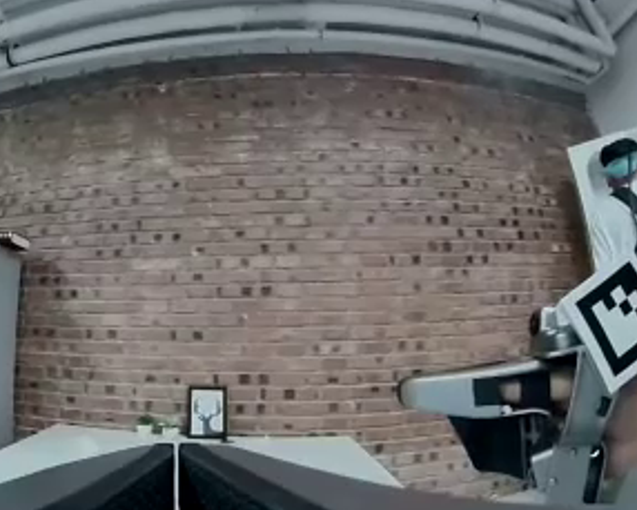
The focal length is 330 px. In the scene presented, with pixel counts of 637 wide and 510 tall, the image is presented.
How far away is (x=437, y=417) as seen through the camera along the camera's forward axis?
1.443 m

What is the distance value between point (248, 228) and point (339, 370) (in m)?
0.693

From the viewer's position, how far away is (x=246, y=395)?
1.248 metres

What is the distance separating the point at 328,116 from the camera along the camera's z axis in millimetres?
1639

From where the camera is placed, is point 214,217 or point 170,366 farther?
point 214,217

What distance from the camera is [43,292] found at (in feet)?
3.611

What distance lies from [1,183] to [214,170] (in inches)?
43.40

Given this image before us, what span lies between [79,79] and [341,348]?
1876 millimetres

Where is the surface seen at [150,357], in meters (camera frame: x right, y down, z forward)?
(-0.642, 0.413, 1.177)

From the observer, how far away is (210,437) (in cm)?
112.3

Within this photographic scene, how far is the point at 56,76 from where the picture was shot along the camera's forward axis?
4.443ft

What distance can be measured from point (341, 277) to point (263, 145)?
67.4 cm

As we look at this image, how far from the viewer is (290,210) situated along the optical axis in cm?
147.3

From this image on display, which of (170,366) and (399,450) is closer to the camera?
(170,366)

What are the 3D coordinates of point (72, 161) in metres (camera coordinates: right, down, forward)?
(-1.108, -0.484, 1.272)

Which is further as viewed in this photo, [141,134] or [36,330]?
[141,134]

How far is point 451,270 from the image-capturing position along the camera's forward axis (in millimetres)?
1606

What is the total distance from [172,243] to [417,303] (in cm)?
107.2

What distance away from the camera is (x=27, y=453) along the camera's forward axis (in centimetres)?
66.4

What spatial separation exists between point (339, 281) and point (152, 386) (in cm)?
87.9

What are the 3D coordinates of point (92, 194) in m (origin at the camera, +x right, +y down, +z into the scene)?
(-0.976, -0.298, 1.261)
